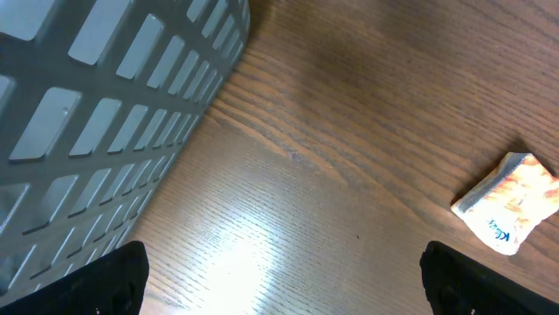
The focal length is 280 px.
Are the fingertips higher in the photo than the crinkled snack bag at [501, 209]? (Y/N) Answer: N.
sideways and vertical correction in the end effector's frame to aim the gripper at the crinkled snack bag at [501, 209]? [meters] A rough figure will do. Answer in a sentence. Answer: To line the gripper up with the crinkled snack bag at [501, 209] in its own frame, it should move 0.18 m to the right and 0.07 m down.
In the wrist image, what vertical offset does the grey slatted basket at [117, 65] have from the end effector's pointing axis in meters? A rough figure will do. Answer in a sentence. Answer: In the gripper's frame, the grey slatted basket at [117, 65] sits relative to its pointing line, up or down, at 0.06 m up.
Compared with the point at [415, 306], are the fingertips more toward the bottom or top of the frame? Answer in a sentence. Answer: The fingertips are nearer the top of the frame than the point at [415, 306].
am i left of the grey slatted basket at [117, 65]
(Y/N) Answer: N
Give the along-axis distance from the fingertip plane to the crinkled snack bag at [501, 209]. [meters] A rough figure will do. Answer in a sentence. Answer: The approach depth from the fingertips to the crinkled snack bag at [501, 209] is about 0.12 m.
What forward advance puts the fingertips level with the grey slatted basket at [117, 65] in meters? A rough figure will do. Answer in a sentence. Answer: Along the gripper's pointing direction, the grey slatted basket at [117, 65] lies ahead of the fingertips by 0.05 m.
